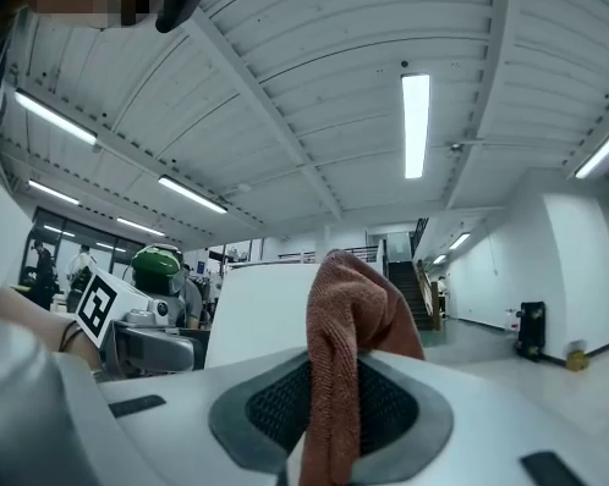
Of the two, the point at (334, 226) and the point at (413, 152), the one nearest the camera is the point at (413, 152).
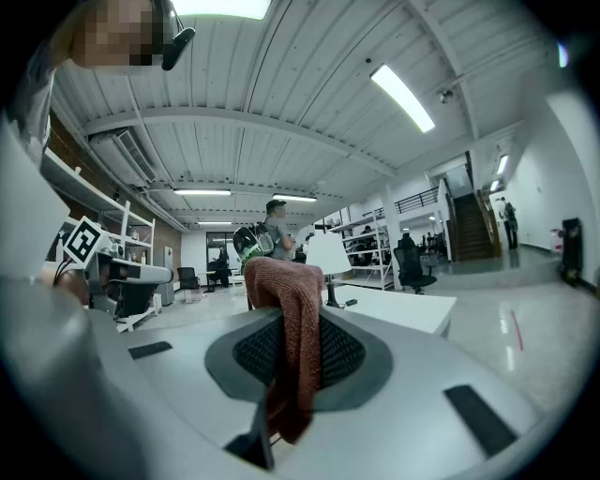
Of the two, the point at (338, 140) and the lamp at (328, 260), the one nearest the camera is the lamp at (328, 260).
